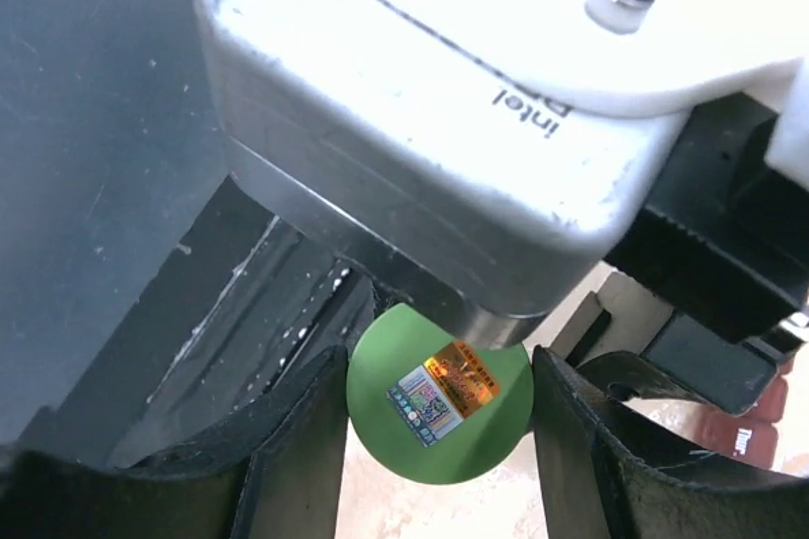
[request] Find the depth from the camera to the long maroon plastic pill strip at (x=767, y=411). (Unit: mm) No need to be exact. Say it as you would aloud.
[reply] three hundred eight millimetres
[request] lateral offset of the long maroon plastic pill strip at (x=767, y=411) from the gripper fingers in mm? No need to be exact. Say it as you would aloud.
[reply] one hundred eighty-seven millimetres to the right
